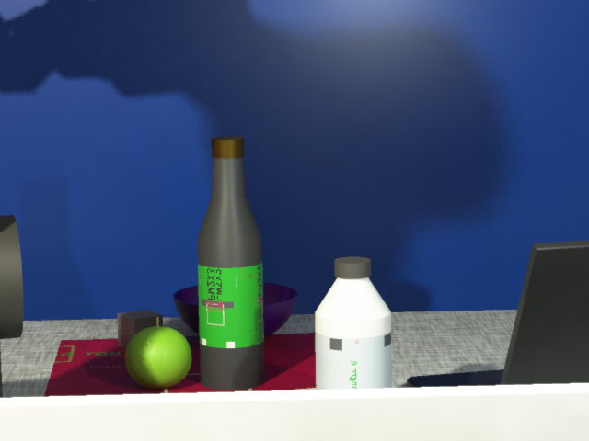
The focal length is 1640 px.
**The point at 391,303 vs the point at 193,374: is the first one farther from the camera?**
yes

**Tell me the distance from the viewpoint to the bottle at 230,277. I need it in metres.**
~1.50 meters

**Which of the point at 303,100 and the point at 537,277 is the camera farther from?**
the point at 303,100

